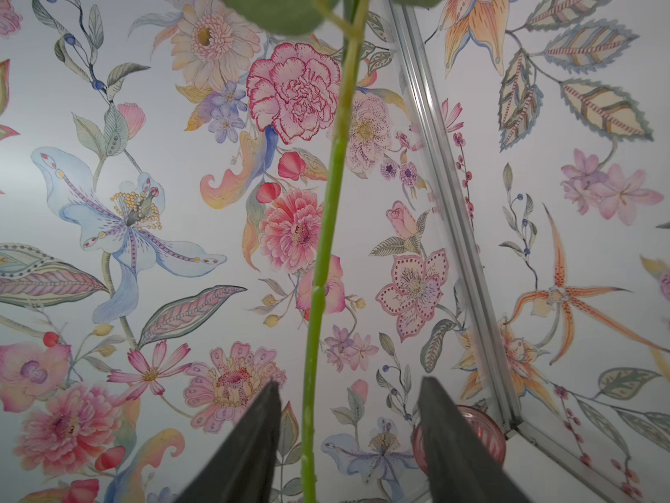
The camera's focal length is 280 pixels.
Looking through the camera, the point at [652, 58] is about 9.2 inches away.
Looking through the camera, the point at [434, 209] is about 21.1 inches away.
Looking through the camera, the point at [120, 370] is about 16.9 inches away.
Looking through the camera, the point at [497, 297] is about 20.5 inches away.
Looking through the camera, the point at [336, 80] is about 18.7 inches away.
